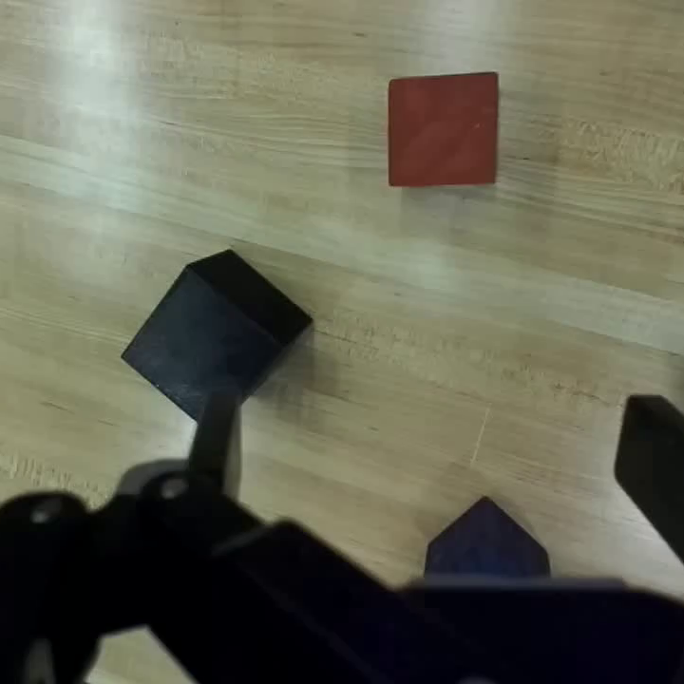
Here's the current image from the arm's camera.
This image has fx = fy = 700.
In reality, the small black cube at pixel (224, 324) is 6.6 cm wide.
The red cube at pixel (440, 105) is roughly 4.9 cm across.
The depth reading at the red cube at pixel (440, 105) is 31.6 cm.
